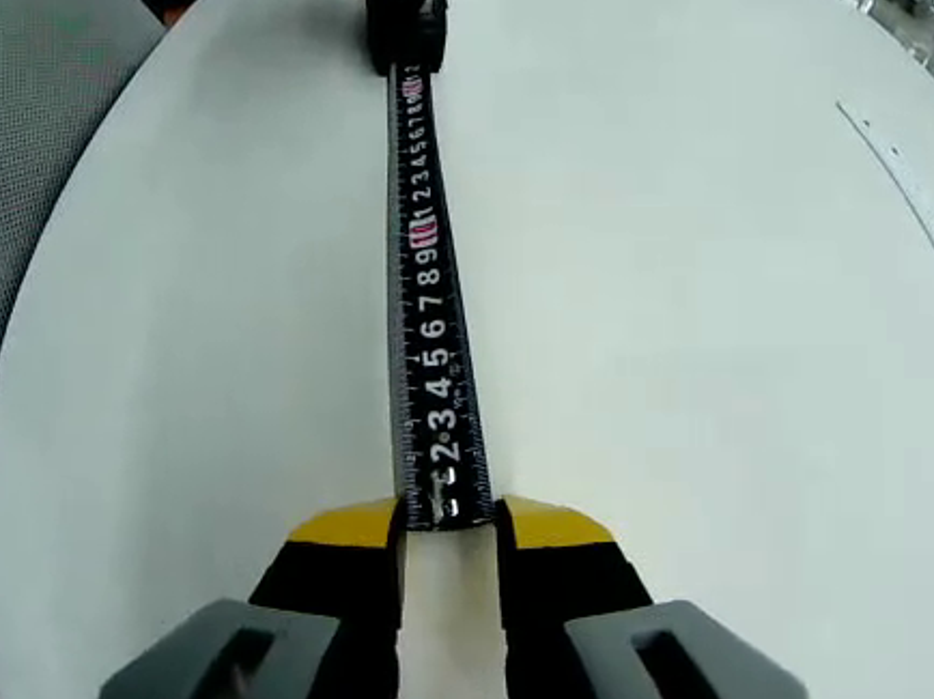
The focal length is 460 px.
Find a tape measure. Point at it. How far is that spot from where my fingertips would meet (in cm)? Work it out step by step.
Where the fingertips would meet: pixel (453, 495), depth ≈ 12.5 cm
Tape measure: pixel (437, 437), depth ≈ 12.5 cm
Forward = object depth − fingertip depth = 12.5 − 12.5 = 0.0 cm
Right of the fingertips ≈ -0.5 cm
Down from the fingertips ≈ -1.9 cm
Straight-line distance = √(forward² + right² + down²) = √(0.0² + (-0.5)² + (-1.9)²) = 2.0 cm
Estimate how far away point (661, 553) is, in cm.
11.7
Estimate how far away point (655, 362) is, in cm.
15.1
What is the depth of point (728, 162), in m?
0.21
